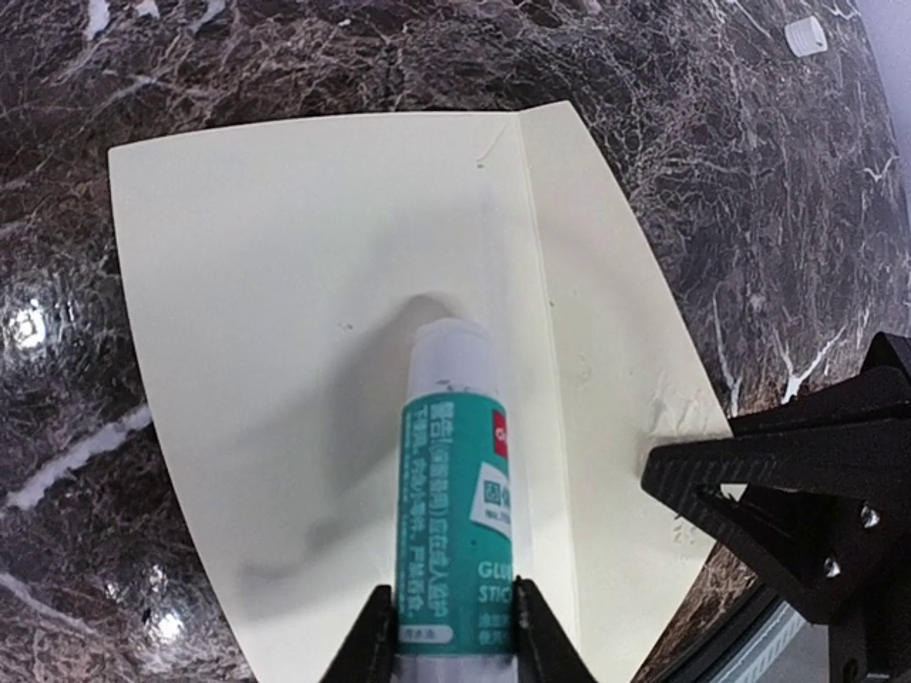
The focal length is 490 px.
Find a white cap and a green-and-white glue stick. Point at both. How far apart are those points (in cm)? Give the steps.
White cap: at (453, 349), depth ≈ 10.6 cm
Green-and-white glue stick: at (453, 558), depth ≈ 7.9 cm
Difference across the image ≈ 3.6 cm
Depth difference = 10.6 − 7.9 = 2.7 cm
Straight-line distance = √(difference across the image² + depth difference²) = √(3.6² + 2.7²) = 4.5 cm
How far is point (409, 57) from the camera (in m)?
0.118
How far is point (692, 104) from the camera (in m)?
0.170
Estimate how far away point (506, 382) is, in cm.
13.6
